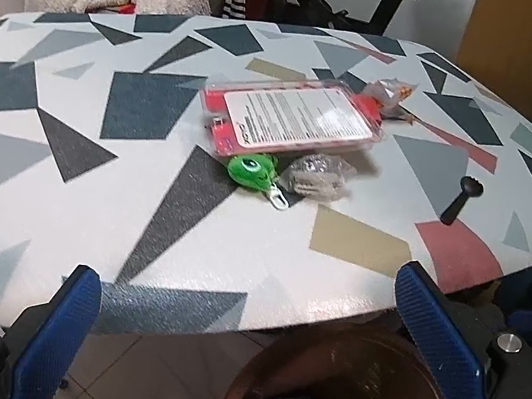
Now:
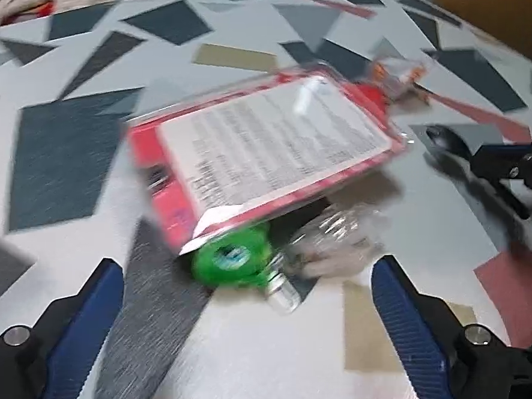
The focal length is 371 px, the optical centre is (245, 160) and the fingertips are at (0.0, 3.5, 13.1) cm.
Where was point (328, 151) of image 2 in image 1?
[327, 129]
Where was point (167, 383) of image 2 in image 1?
[192, 232]
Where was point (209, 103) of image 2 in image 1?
[259, 88]
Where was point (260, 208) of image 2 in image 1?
[275, 146]
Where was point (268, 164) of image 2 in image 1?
[286, 127]
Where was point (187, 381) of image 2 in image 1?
[206, 233]
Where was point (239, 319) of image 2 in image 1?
[248, 207]
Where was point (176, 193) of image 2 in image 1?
[228, 128]
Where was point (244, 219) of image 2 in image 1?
[264, 149]
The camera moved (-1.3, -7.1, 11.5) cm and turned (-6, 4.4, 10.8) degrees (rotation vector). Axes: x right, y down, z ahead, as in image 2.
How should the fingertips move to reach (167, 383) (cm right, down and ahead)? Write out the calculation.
In image 1: (192, 232)
Lens distortion: too large to triangulate
Depth ≈ 14.5 cm
Right of the camera ≈ -3.6 cm
Down from the camera ≈ 10.3 cm
Offset = (right, down, depth) − fingertips = (-3.6, 10.3, 14.5) − (0.0, 3.5, 13.1) = (-3.6, 6.8, 1.4) cm
Between the fingers? no
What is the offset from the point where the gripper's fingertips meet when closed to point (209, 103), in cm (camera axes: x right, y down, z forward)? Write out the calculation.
In image 1: (259, 88)
Lens distortion: small
Without the rotation = (259, 88) rotated by (6, -4.4, -10.8) degrees = (213, 48)
Disparity in y = 48 − 103 = -55 px
Pixels from centre = 48 − 160 = -112 px
Depth = (focal length × move down − pixels from centre × move ahead) ÷ disparity = (371 × (-7.1) − (-112) × 11.5) ÷ (-55) = (-2634.1 − (-1288)) ÷ (-55) = -1346.1 ÷ (-55) = 24.5 cm
Right of the camera = (x − centre x) × depth ÷ focal length = (209 − 245) × 24.5 ÷ 371 = -2.4 cm
Down from the camera = (y − centre y) × depth ÷ focal length = (103 − 160) × 24.5 ÷ 371 = -3.8 cm
Offset = (right, down, depth) − fingertips = (-2.4, -3.8, 24.5) − (0.0, 3.5, 13.1) = (-2.4, -7.3, 11.4) cm
Between the fingers? no
